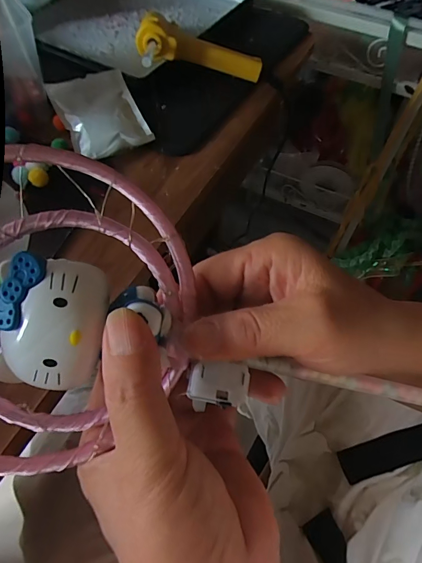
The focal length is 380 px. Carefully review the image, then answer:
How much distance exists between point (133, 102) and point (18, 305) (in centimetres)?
28.7

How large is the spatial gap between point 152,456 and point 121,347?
0.039 meters

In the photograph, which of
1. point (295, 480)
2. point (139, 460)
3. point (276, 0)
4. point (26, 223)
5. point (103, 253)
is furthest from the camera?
point (276, 0)

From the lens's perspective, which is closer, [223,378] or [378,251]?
[223,378]

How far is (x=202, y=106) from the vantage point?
1.255ft

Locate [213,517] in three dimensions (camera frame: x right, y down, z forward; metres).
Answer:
(0.001, 0.083, 0.133)

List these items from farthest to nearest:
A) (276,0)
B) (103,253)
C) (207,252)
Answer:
(207,252) > (276,0) > (103,253)

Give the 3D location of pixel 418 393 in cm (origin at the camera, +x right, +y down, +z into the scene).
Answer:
(11.2, 6.0, 20.7)

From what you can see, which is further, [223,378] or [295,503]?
[295,503]

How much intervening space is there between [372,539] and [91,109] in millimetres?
453

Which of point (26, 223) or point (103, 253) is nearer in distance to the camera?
point (26, 223)

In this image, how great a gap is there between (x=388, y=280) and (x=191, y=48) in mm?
654

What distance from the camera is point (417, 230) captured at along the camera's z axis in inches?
33.55

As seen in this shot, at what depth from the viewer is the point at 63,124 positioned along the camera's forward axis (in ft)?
1.154

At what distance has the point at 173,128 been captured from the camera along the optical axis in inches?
14.22

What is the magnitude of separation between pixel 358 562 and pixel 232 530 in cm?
25.1

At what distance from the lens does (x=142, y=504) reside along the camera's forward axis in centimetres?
12.8

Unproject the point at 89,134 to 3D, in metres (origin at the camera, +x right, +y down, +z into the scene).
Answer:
(-0.108, -0.130, 0.337)

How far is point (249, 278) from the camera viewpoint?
179 millimetres

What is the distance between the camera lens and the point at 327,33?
55.9cm

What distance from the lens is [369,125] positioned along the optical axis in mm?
718

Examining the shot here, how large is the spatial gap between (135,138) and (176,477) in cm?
29.2

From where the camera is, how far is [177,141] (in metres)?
0.354
